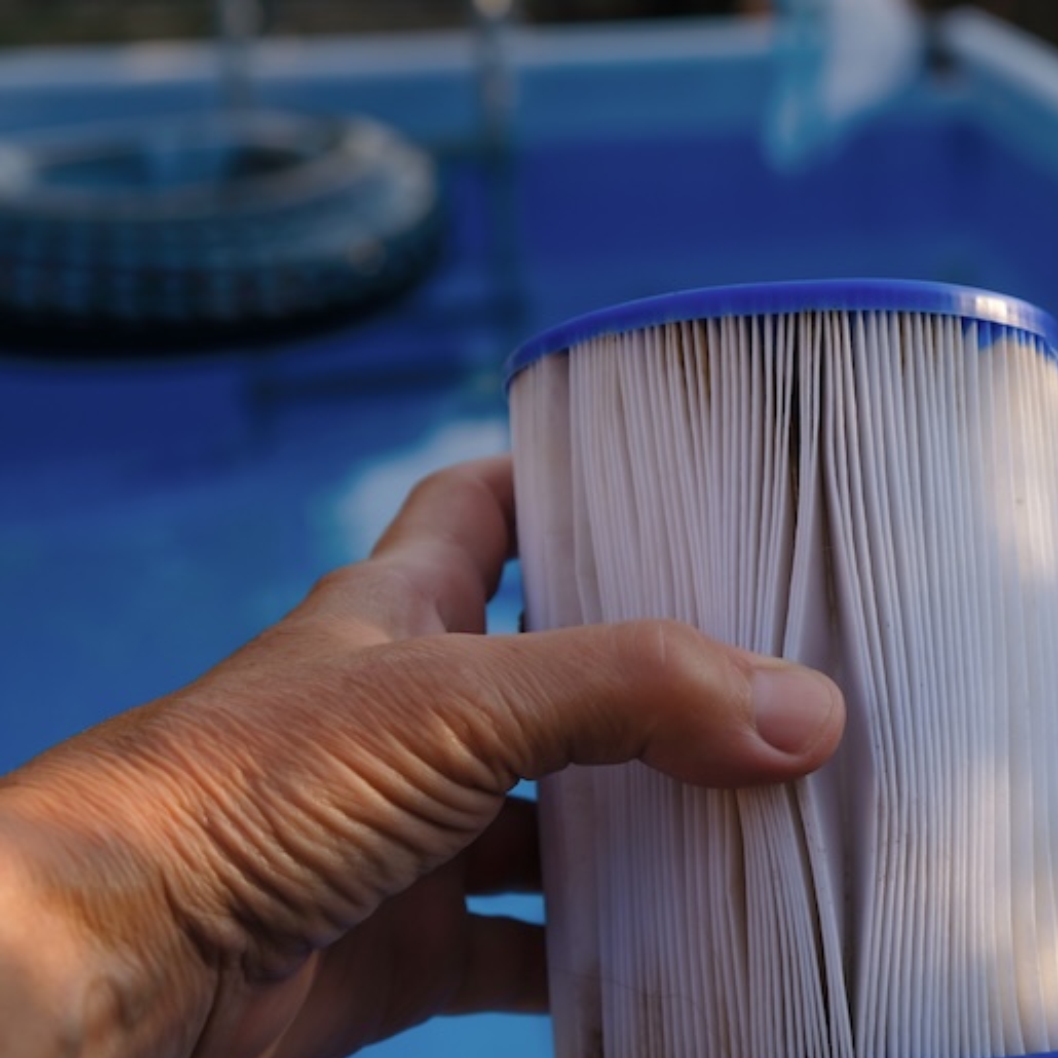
1. Does the gap between the lens and the pool filter cartridge exceed 0.3 metres? (yes/no)
yes
2. how far is it the pool filter cartridge at (927,650) to the blue plastic end cap at (798,303)
around 0.064 metres
3. Estimate depth: the blue plastic end cap at (798,303).
around 0.455 metres
